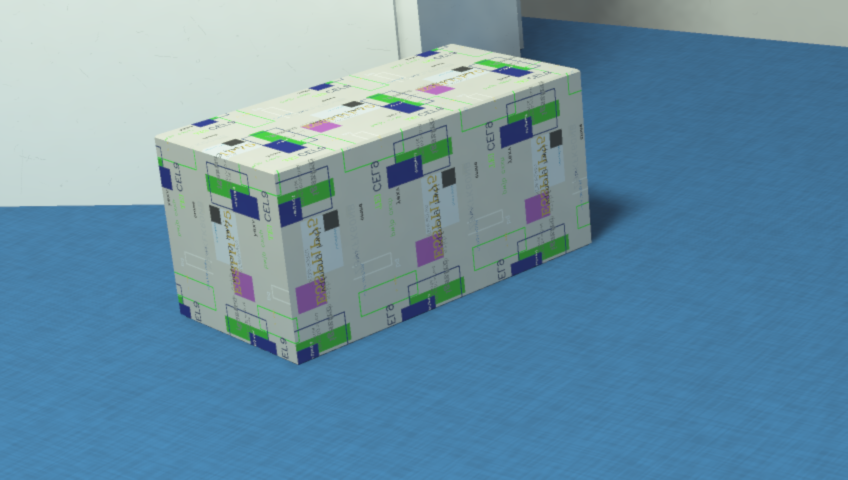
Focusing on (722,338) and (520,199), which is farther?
(520,199)

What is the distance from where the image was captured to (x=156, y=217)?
2.507ft

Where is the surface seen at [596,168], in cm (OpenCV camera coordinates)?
(7.0, -2.9, 77.1)

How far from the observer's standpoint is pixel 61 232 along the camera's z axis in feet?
2.486

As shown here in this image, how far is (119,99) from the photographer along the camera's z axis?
0.766 meters

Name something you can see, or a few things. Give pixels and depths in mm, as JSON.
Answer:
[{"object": "box", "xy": [374, 197], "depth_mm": 618}]

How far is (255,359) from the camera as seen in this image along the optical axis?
2.038ft

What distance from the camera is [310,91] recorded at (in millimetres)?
672

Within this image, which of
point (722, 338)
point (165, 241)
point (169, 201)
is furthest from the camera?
point (165, 241)

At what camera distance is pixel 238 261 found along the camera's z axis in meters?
0.622

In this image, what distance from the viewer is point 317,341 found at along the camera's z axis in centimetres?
61.5

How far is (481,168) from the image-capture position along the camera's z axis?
2.122 ft

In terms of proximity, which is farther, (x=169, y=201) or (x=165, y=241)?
(x=165, y=241)

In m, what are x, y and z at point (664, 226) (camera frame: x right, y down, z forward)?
(0.089, -0.005, 0.702)

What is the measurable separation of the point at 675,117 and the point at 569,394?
27.8 cm

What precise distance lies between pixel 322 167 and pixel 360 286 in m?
0.045

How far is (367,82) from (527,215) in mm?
74

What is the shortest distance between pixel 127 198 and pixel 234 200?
18.0cm
